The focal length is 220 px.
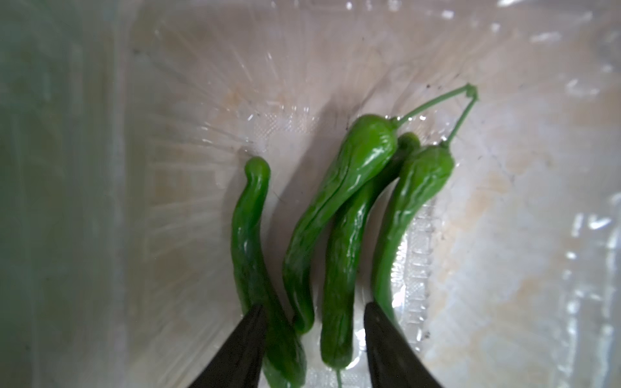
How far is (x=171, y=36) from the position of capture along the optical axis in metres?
0.10

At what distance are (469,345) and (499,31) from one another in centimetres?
15.0

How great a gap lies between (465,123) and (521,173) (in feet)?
0.12

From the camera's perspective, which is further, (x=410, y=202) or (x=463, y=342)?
(x=463, y=342)

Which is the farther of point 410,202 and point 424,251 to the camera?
point 424,251

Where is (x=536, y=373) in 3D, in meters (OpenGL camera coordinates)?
(0.124, -0.094, -0.119)

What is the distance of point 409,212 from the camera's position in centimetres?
8.9

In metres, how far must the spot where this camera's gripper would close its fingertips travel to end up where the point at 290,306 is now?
0.02

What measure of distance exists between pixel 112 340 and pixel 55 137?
0.10 metres

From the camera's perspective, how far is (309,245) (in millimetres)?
96

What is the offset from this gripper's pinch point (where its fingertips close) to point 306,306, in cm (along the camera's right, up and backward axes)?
(-0.3, 0.0, -0.8)

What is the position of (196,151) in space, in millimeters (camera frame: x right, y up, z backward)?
(-57, 19, -107)

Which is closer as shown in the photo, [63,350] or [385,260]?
[385,260]

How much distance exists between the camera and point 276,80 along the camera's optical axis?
104 millimetres

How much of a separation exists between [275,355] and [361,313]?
0.154ft

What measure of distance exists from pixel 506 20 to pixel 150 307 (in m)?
0.22

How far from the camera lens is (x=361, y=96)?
10.5 cm

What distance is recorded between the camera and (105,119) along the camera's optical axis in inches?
4.13

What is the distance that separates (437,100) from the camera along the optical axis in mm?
106

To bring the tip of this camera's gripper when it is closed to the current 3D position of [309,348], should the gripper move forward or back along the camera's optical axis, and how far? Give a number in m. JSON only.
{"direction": "forward", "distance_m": 0.022}

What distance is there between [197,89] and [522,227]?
0.17 meters

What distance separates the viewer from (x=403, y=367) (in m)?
0.06

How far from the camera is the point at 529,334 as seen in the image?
4.61 inches

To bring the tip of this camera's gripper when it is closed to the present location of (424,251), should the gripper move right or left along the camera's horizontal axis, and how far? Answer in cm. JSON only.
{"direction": "right", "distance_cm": 5.8}

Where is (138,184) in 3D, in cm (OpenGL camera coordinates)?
(-8.7, 0.3, -10.8)
